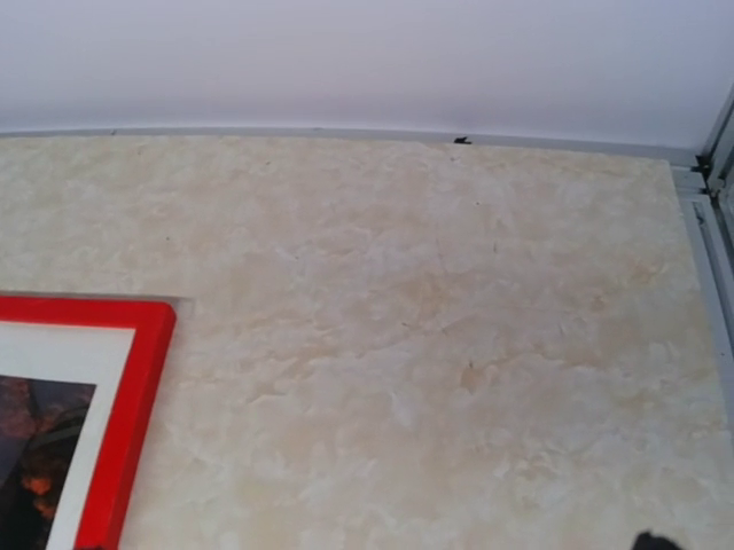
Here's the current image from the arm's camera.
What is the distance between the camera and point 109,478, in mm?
It's roughly 338 millimeters from the lens.

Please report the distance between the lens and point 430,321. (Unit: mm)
It's about 414 millimeters away.

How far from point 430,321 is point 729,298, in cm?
About 24 centimeters.

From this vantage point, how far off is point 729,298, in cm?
Its depth is about 41 centimeters.

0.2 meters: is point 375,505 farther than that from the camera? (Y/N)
Y

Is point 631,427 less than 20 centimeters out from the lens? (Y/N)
N

